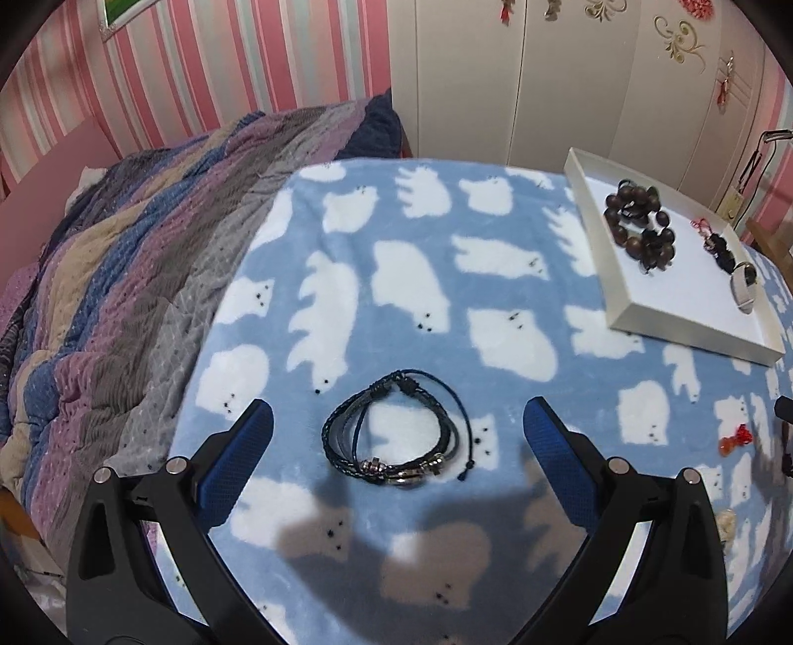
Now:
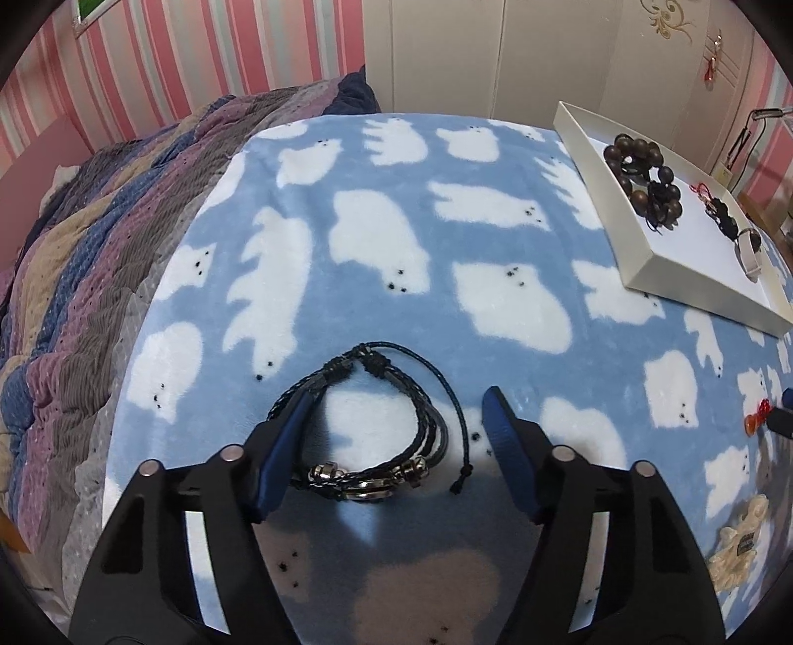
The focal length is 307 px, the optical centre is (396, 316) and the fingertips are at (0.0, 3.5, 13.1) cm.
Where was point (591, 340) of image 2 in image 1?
[573, 371]
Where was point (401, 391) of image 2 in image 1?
[426, 406]
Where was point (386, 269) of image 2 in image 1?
[417, 312]
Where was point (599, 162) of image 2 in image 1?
[597, 216]
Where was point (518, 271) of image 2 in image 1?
[519, 315]
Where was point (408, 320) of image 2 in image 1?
[432, 353]
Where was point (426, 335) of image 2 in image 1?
[445, 364]
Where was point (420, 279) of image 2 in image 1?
[442, 321]
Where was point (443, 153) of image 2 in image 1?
[464, 206]
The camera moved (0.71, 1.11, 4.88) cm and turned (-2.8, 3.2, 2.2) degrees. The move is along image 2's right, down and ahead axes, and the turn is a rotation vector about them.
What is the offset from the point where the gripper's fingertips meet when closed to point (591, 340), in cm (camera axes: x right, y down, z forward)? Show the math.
Match in image 1: (573, 371)
Lens distortion: noticeable, but triangulation still works here
Without the rotation = (573, 371) rotated by (2.8, -3.2, -2.2) degrees = (551, 348)
Shift in x = 551 - 591 = -40 px
Pixels from centre = 551 - 396 = 155 px
Depth = (focal length * move right - pixels from centre * move ahead) / shift = (307 * 0.71 - 155 * 4.88) / (-40) = (217.97 - 756.4) / (-40) = -538.43 / (-40) = 13.5 cm
Right of the camera ~ 10.1 cm
Down from the camera ~ 1.2 cm
Offset = (right, down, depth) - fingertips = (10.1, 1.2, 13.5) - (0.0, 3.5, 13.1) = (10.1, -2.3, 0.4) cm
Between the fingers? no
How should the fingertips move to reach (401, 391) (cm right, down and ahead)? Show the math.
Match in image 1: (426, 406)
Lens distortion: too large to triangulate
Estimated depth ~ 12.6 cm
Right of the camera = (x - centre x) * depth / focal length = (401 - 396) * 12.6 / 307 = 0.2 cm
Down from the camera = (y - centre y) * depth / focal length = (391 - 316) * 12.6 / 307 = 3.1 cm
Offset = (right, down, depth) - fingertips = (0.2, 3.1, 12.6) - (0.0, 3.5, 13.1) = (0.2, -0.4, -0.5) cm
Between the fingers? yes
